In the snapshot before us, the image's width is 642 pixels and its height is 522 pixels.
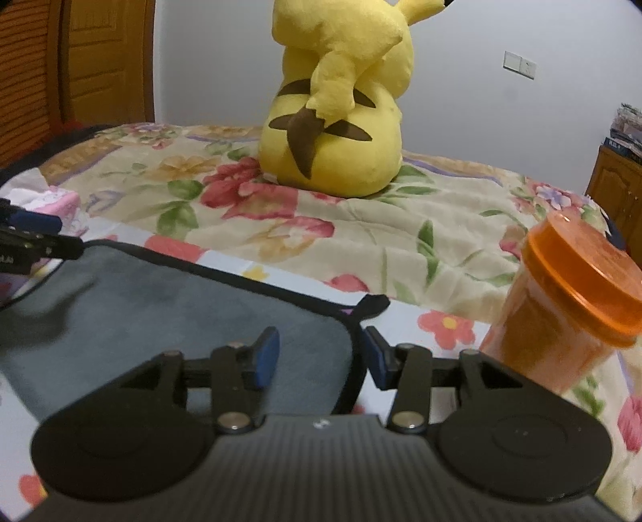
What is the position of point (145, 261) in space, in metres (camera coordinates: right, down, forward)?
(-0.169, -0.002, 0.245)

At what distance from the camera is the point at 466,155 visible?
1269mm

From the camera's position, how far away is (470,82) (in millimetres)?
1054

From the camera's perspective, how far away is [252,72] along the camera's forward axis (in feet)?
4.148

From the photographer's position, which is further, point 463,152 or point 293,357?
point 463,152

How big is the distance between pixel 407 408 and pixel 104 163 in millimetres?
709

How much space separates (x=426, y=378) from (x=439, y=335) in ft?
0.549

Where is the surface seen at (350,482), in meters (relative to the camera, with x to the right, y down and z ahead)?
(0.004, 0.036, 0.039)

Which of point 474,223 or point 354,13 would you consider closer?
point 354,13

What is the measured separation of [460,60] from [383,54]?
3.542 feet

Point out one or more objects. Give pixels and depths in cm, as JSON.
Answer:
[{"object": "small black loop tag", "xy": [373, 302], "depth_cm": 24.0}, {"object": "orange lidded jar", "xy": [561, 306], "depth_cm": 9.2}]

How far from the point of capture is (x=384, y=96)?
1.365 ft

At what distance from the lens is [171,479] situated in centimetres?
3.5

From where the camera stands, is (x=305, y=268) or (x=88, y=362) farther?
(x=305, y=268)

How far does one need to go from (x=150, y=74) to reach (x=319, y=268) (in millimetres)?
1818

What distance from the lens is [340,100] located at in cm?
34.7

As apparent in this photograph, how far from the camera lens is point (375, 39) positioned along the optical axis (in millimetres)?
302

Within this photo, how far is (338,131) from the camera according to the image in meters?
0.387
